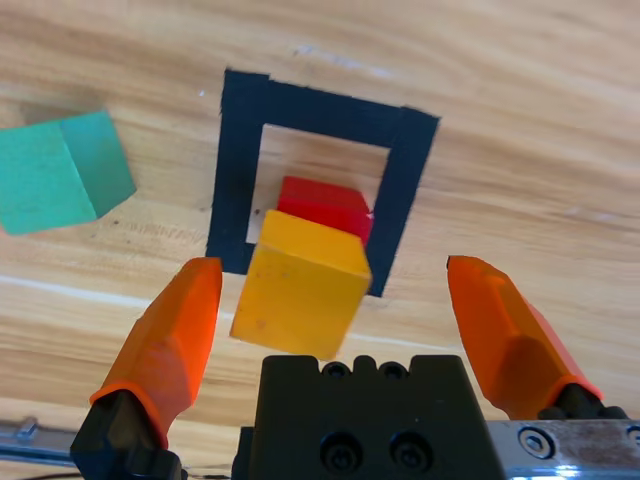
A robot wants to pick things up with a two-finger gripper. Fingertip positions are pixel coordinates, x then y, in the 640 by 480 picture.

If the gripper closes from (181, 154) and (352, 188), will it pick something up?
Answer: No

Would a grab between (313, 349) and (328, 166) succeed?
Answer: Yes

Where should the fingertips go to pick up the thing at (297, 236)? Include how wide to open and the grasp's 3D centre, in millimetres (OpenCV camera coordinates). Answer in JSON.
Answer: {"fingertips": [[223, 244], [377, 276]], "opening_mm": 64, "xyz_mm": [-7, 5, 160]}

